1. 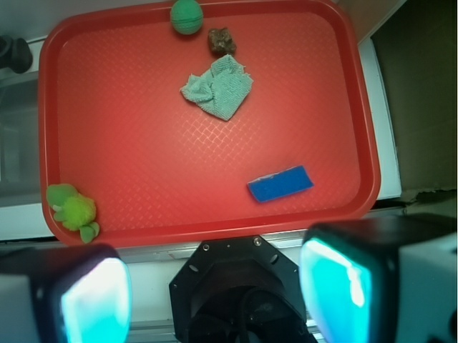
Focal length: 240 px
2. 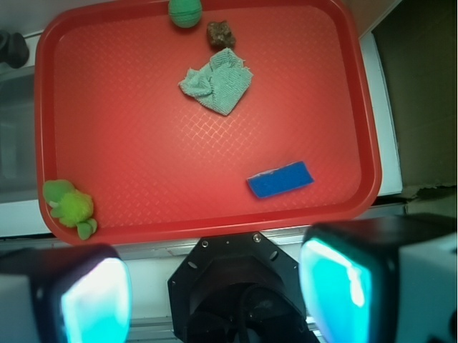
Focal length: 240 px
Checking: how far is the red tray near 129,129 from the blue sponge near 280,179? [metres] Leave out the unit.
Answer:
0.185
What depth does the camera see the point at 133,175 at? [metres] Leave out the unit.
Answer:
0.276
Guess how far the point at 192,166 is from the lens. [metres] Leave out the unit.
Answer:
0.280
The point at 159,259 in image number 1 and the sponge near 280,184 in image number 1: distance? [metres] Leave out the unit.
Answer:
0.167
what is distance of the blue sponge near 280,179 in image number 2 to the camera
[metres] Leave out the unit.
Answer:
0.259
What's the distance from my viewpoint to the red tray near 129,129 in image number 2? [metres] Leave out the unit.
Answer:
0.279
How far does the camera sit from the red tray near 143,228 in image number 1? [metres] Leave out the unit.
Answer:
0.276
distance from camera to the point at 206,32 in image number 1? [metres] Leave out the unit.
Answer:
0.298
